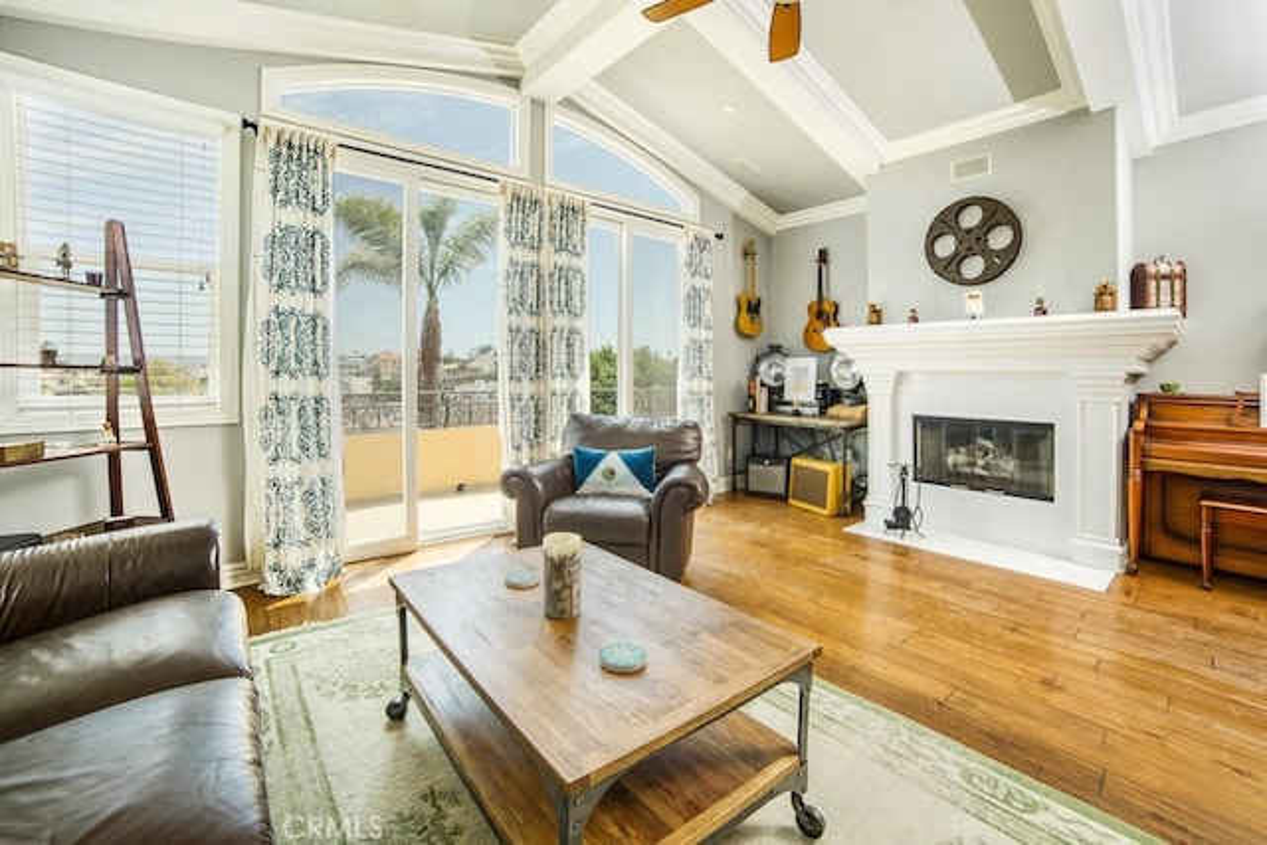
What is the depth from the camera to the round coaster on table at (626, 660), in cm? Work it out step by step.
Edges: (598, 657), (647, 657)
Actual size parallel to the image plane ≈ 12.5 cm
Size in the image = 647 - 598 = 49 px
Focal length ≈ 560 px
Depth = focal length * actual size / size in the image = 560 * 12.5 / 49 = 142.9 cm
